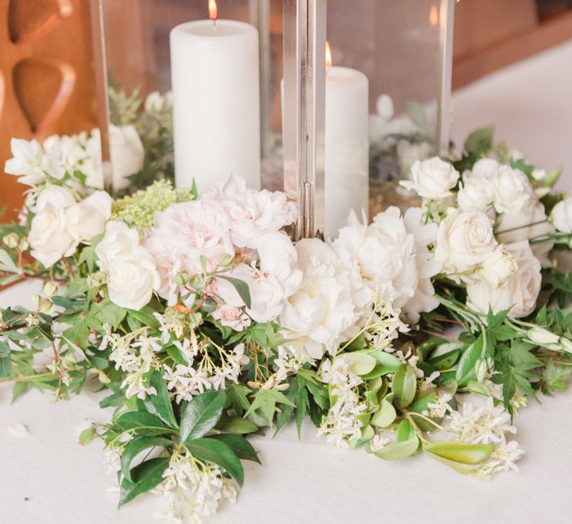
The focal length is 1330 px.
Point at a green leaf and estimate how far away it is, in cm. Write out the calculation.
Position in the image: (460, 451)
Edge pixels: (423, 448), (491, 452)
Apparent span = √((491 - 423)² + (452 - 448)²) = 68 px
Real span ≈ 5.2 cm
Distance = focal length × real span / apparent span = 1330 × 5.2 / 68 = 101.7 cm
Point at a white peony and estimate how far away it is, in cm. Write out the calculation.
Position in the image: (319, 302)
Edge pixels: (316, 357), (322, 242)
Apparent span = √((322 - 316)² + (357 - 242)²) = 115 px
Real span ≈ 8.9 cm
Distance = focal length × real span / apparent span = 1330 × 8.9 / 115 = 102.9 cm
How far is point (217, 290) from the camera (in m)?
1.022
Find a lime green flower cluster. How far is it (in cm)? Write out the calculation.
Position in the image: (148, 204)
Edge pixels: (112, 219), (190, 189)
Apparent span = √((190 - 112)² + (219 - 189)²) = 84 px
Real span ≈ 7.0 cm
Distance = focal length × real span / apparent span = 1330 × 7.0 / 84 = 110.8 cm
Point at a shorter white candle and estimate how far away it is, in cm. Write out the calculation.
Position in the image: (346, 147)
Edge pixels: (335, 235), (347, 68)
Apparent span = √((347 - 335)² + (235 - 68)²) = 167 px
Real span ≈ 14.2 cm
Distance = focal length × real span / apparent span = 1330 × 14.2 / 167 = 113.1 cm
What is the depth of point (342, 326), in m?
1.018
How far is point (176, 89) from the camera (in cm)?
115.2
